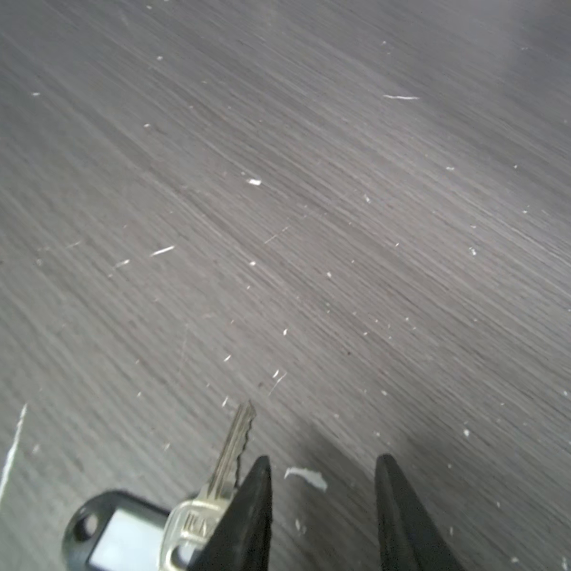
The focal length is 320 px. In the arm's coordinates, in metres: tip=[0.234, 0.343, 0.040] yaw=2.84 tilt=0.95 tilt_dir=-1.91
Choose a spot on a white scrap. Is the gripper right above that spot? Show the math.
White scrap: at (305, 477)
Where the gripper would land: (329, 470)
Offset right in the image ≈ -0.009 m
Offset up in the image ≈ -0.003 m
Image right, in the arm's axes = (cos(yaw), sin(yaw)) = (cos(2.84), sin(2.84)) = (-0.955, 0.297)
Image up, in the arm's axes = (-sin(yaw), cos(yaw)) = (-0.297, -0.955)
Move = offset right * image right + offset up * image up = -0.009 * (-0.955, 0.297) + (-0.003) * (-0.297, -0.955) = (0.009, 0.000) m
Goal = tip + move = (0.234, 0.343) + (0.009, 0.000) = (0.243, 0.343) m
Distance to move = sqrt(0.009^2 + 0.000^2) = 0.009 m
Lined up (within 0.02 m)? 0.009 < 0.02, so yes
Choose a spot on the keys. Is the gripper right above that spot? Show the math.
Keys: at (226, 460)
Where the gripper would land: (329, 470)
Offset right in the image ≈ -0.037 m
Offset up in the image ≈ 0.002 m
Image right, in the arm's axes = (cos(yaw), sin(yaw)) = (cos(2.84), sin(2.84)) = (-0.955, 0.297)
Image up, in the arm's axes = (-sin(yaw), cos(yaw)) = (-0.297, -0.955)
Move = offset right * image right + offset up * image up = -0.037 * (-0.955, 0.297) + 0.002 * (-0.297, -0.955) = (0.035, -0.013) m
Goal = tip + move = (0.234, 0.343) + (0.035, -0.013) = (0.269, 0.330) m
Distance to move = sqrt(0.035^2 + (-0.013)^2) = 0.037 m
Lined up (within 0.02 m)? 0.037 >= 0.02, so no
